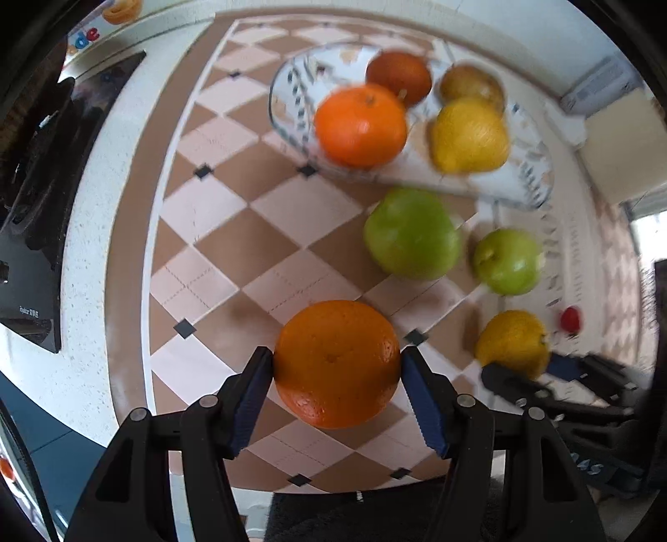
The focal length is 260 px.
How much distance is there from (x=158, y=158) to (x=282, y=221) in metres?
0.137

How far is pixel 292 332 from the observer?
0.349 ft

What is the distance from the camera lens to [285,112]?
165 mm

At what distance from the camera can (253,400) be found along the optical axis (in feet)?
0.273

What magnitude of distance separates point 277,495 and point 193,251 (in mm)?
214

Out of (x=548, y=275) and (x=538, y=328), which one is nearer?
(x=538, y=328)

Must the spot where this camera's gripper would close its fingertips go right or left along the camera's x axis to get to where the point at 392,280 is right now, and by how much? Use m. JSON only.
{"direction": "right", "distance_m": 0.041}

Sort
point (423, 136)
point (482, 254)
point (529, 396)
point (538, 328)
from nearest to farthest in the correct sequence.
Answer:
point (529, 396), point (538, 328), point (482, 254), point (423, 136)

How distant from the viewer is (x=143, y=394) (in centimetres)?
15.5

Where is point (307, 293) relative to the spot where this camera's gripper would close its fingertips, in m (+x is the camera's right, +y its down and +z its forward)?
(-0.019, -0.028, 0.044)

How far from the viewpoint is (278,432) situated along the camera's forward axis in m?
0.166

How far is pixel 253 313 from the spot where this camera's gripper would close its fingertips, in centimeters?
7.0

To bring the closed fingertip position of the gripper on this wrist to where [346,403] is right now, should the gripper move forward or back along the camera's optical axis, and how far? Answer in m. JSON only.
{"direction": "back", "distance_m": 0.032}

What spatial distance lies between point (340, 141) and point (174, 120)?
175mm

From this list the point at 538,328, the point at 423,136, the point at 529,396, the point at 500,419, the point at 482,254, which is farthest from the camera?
the point at 423,136

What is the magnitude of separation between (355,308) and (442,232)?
0.072 m

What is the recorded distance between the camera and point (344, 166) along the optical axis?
164 mm

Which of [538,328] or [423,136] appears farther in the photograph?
[423,136]

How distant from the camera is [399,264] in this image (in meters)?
0.145

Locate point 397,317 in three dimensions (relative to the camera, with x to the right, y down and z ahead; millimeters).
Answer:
(45, 25, 180)

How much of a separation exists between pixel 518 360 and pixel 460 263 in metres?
0.091

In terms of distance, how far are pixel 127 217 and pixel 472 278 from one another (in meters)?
0.298

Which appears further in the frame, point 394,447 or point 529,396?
point 394,447

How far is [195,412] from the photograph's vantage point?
0.063 m

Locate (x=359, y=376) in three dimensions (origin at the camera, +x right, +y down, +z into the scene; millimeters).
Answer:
(10, 38, 99)

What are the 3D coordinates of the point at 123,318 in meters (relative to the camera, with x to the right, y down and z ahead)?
(-0.176, 0.030, 0.157)

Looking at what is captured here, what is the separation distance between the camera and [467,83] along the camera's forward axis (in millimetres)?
139
